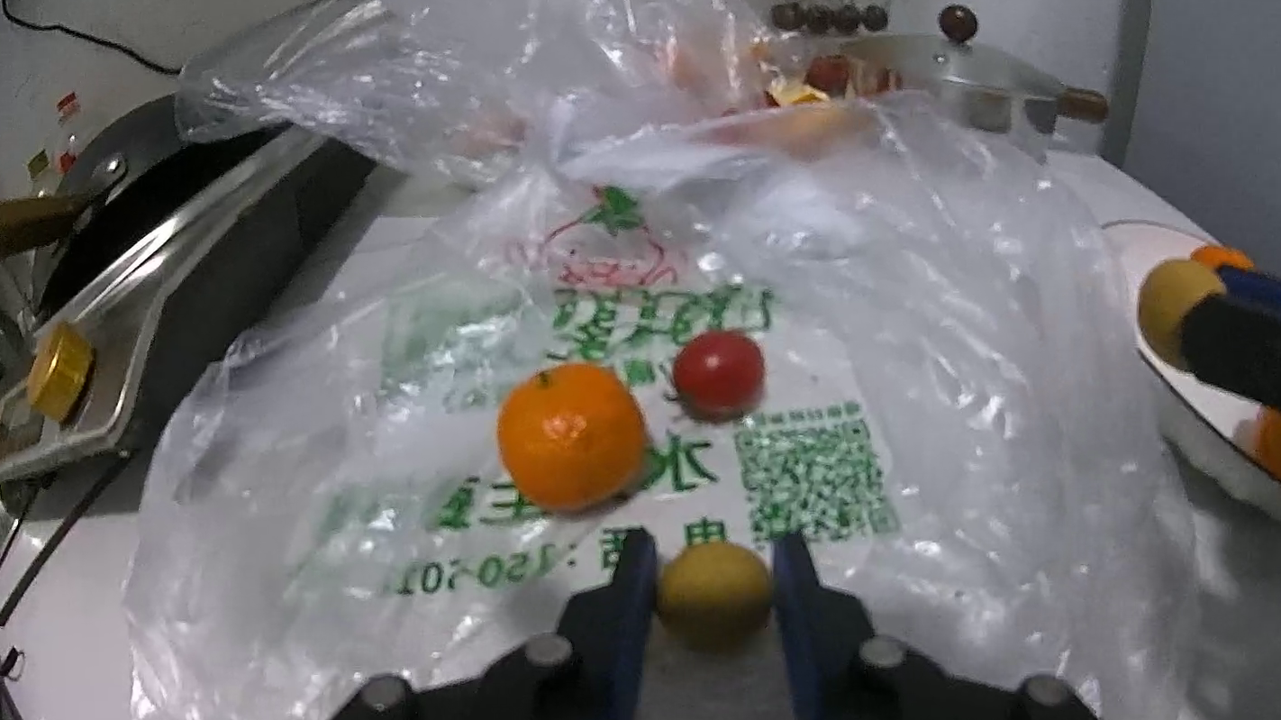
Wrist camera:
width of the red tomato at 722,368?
2.7 cm
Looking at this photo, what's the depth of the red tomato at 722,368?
15.7 cm
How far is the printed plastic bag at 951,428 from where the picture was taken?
15.5 cm
